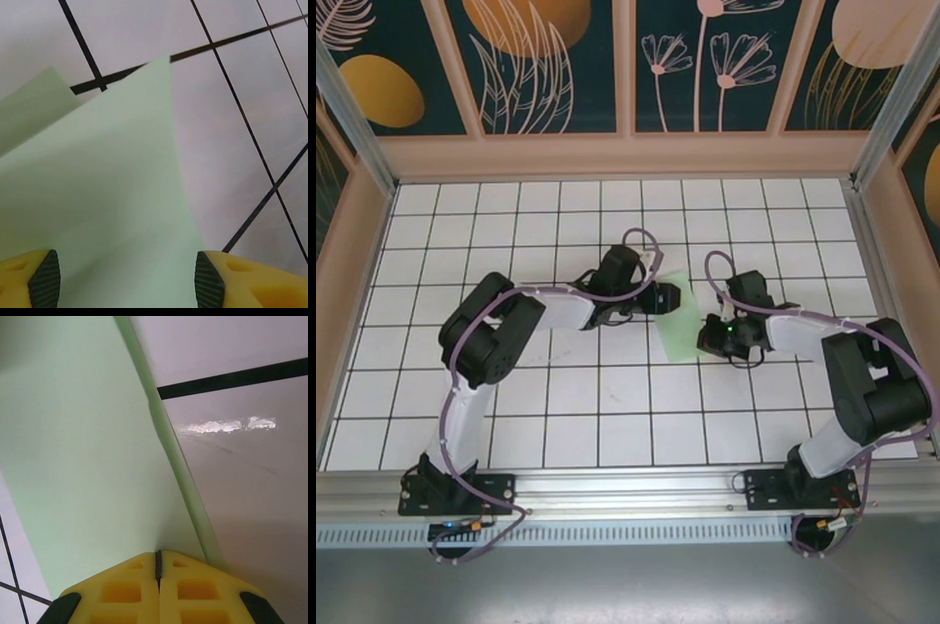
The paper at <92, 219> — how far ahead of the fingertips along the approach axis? Around 0.9 inches forward.
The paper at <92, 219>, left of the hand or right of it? Pretty sure it's left.
